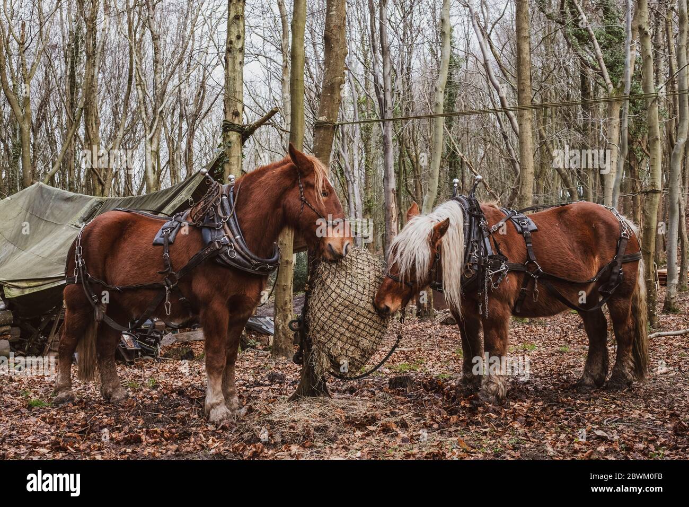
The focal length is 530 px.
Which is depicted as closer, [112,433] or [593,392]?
[112,433]

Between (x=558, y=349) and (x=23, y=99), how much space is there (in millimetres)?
15695

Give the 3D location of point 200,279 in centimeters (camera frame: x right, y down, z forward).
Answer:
(-126, 23, 460)

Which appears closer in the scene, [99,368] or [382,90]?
[99,368]

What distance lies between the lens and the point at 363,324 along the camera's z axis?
4.63 m

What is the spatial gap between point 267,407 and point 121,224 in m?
2.37

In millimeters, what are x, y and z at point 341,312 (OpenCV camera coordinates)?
(-30, 510, 4574)

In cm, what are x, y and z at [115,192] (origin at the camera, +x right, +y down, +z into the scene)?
(-1219, -323, 2794)

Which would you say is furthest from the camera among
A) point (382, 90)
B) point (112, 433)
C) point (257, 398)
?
point (382, 90)

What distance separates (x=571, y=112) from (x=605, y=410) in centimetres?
1964

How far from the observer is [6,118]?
2550cm

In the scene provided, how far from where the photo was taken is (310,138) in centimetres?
2655

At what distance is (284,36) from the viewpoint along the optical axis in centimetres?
1451

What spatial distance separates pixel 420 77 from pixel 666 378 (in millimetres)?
15765

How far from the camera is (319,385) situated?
5.04 m

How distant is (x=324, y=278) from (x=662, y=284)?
52.8 feet

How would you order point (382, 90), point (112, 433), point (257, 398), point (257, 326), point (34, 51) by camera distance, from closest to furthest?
point (112, 433) < point (257, 398) < point (257, 326) < point (382, 90) < point (34, 51)

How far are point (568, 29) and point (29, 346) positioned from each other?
52.9ft

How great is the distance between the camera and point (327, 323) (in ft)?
15.1

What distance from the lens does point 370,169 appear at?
1872cm

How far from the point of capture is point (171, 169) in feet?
72.3

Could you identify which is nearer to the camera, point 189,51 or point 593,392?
point 593,392

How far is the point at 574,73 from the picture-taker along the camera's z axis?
2006cm
